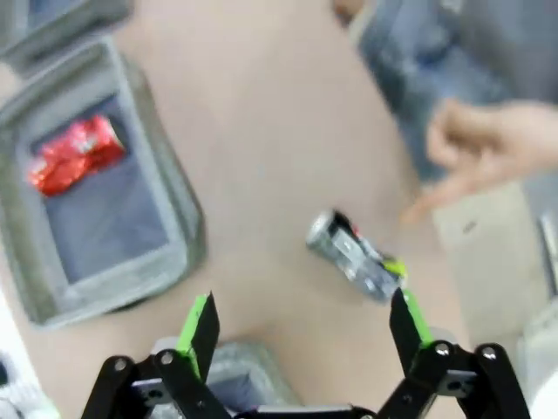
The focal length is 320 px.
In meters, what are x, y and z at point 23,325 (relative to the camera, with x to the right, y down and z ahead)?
(-0.355, 0.150, 0.333)

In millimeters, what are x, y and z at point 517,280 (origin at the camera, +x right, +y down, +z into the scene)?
(1229, 312, 1269)

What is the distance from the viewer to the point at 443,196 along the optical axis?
251 mm

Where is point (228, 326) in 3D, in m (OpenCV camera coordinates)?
(-0.052, 0.121, 0.345)

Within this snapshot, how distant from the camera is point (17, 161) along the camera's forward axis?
0.336 m

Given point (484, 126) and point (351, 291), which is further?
point (351, 291)

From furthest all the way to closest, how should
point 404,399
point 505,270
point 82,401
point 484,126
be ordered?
point 505,270 → point 82,401 → point 484,126 → point 404,399

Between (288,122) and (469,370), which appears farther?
(288,122)

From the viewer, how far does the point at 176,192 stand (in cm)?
30.6

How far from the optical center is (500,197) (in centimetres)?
129.5

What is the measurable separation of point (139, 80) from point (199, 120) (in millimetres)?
88

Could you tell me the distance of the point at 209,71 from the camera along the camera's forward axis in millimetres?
367

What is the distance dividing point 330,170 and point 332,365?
8.96 inches

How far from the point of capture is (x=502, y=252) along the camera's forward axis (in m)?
1.275

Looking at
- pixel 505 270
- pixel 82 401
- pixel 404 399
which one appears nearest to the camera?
pixel 404 399

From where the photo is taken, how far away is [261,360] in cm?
30.5

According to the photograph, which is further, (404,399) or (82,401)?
(82,401)

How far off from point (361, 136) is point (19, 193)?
17.88 inches

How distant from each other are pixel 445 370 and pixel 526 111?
227mm

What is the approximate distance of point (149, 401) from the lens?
0.300ft

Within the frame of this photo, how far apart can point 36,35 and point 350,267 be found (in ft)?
1.607

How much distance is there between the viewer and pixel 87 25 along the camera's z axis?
32.8 cm

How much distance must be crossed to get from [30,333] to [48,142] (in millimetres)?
267
